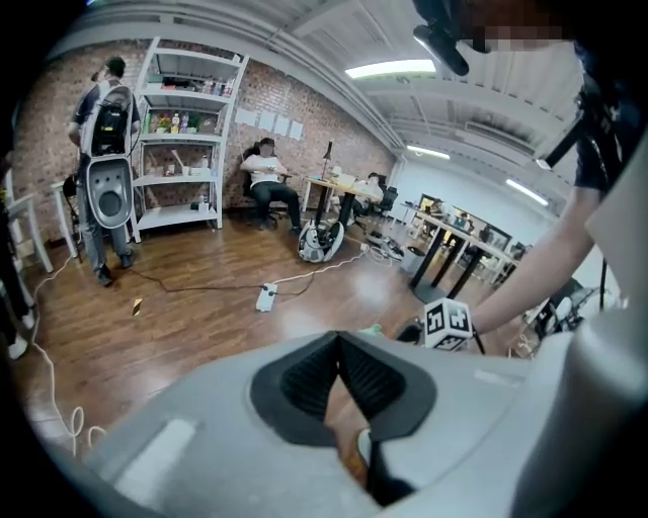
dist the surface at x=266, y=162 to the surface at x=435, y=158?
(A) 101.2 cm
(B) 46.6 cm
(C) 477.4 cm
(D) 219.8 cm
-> (C) 477.4 cm
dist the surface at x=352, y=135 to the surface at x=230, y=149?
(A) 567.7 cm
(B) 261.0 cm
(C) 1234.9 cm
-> (B) 261.0 cm
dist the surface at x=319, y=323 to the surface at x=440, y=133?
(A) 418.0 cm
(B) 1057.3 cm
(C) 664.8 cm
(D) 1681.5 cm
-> (A) 418.0 cm
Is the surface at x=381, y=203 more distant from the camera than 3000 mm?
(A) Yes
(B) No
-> (A) Yes
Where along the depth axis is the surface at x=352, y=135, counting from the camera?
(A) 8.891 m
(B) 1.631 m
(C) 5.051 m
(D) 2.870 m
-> (D) 2.870 m
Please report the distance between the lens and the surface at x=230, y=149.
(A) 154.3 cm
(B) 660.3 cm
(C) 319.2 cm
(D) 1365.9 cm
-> (A) 154.3 cm
